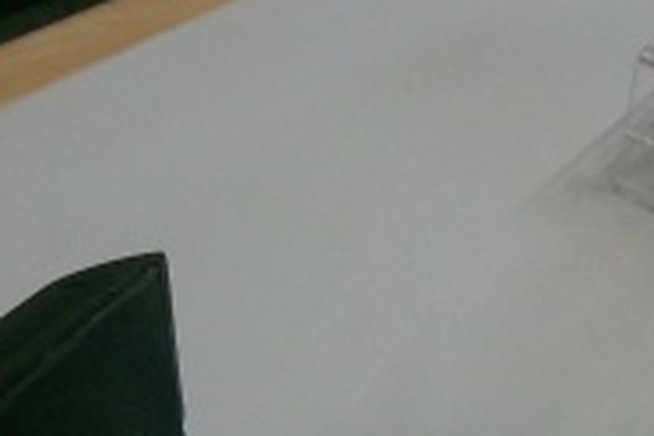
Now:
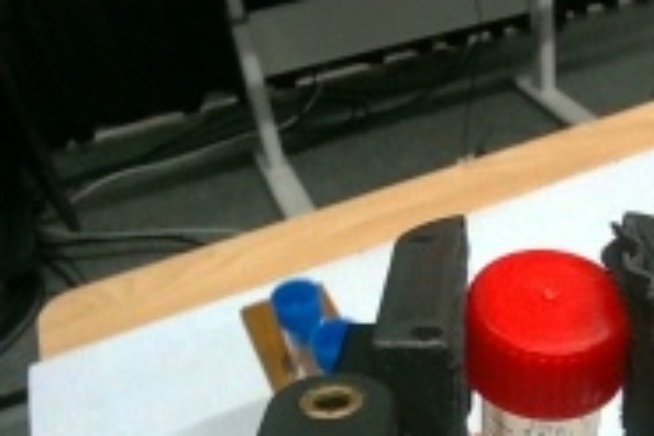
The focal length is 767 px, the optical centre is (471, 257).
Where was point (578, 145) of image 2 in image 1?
[136, 15]
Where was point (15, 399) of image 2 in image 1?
out of view
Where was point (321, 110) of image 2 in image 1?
out of view
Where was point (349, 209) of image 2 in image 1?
out of view
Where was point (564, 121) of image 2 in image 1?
out of view
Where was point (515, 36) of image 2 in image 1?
out of view
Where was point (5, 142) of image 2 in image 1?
out of view
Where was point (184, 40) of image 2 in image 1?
out of view
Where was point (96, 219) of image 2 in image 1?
out of view
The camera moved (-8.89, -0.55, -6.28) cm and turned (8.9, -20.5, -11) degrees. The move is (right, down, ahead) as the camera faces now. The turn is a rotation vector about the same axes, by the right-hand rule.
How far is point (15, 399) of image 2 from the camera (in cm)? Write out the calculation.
In image 1: out of view, so can't triangulate
Depth by eye: about 129.7 cm
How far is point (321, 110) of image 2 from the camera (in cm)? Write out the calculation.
In image 1: out of view, so can't triangulate
Depth by eye: about 211.5 cm
